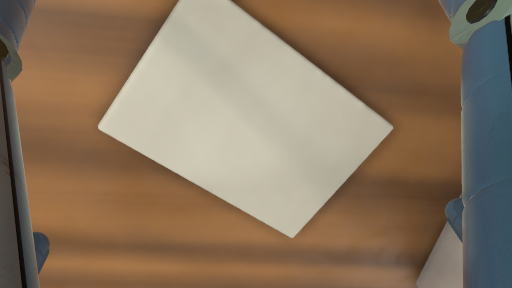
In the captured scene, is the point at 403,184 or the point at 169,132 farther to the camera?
the point at 403,184

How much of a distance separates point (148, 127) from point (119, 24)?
5.1 centimetres

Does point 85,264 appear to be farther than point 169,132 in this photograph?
Yes

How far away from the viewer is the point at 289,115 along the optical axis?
0.706 feet

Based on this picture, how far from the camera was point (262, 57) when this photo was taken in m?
0.201

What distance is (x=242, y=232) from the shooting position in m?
0.252

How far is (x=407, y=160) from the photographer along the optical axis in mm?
243

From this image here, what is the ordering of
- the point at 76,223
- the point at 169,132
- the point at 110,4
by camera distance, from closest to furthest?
the point at 110,4
the point at 169,132
the point at 76,223

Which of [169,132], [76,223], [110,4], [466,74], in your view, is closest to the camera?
[466,74]

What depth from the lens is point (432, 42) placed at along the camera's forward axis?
213mm

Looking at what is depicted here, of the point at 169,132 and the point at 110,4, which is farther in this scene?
the point at 169,132

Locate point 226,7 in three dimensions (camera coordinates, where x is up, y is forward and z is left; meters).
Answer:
(0.062, 0.189, 0.013)

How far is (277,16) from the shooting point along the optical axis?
19.9 cm

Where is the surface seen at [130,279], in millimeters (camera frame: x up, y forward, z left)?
(-85, 257, 78)

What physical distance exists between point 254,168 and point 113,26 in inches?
3.96

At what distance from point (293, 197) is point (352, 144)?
45mm

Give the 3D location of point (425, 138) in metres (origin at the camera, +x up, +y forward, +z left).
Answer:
(0.003, 0.238, -0.098)

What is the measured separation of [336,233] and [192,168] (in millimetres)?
103

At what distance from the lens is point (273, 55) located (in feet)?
0.658

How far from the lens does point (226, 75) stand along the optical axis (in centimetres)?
20.2

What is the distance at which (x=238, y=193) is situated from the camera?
0.232 meters

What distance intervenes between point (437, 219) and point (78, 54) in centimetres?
23.1

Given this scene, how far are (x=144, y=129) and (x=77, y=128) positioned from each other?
0.115 feet
